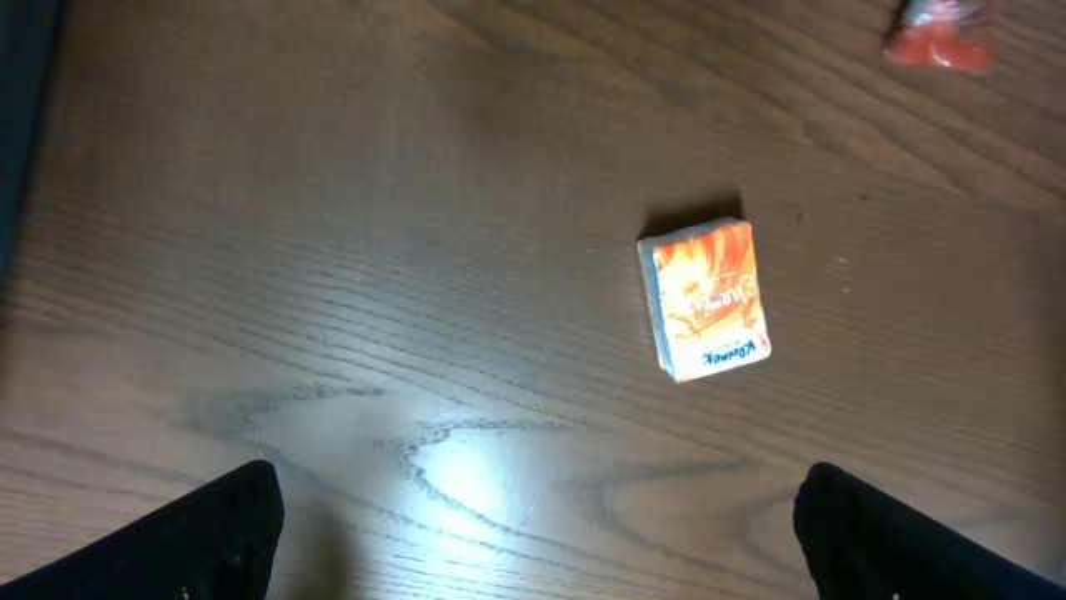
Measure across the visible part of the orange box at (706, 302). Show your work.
Real span ≈ 7.4 cm
Edges: (692, 226), (719, 370)
Span in pixels = √((719 − 692)² + (370 − 226)²) = 147 px
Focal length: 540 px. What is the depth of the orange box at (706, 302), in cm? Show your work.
Depth = focal length × real span ÷ span in pixels = 540 × 7.4 ÷ 147 = 27.2 cm
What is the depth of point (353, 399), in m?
0.285
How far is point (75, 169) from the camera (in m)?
0.247
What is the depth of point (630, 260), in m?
0.286
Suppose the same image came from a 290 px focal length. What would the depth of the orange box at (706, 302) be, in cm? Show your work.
Depth = focal length × real span ÷ span in pixels = 290 × 7.4 ÷ 147 = 14.6 cm
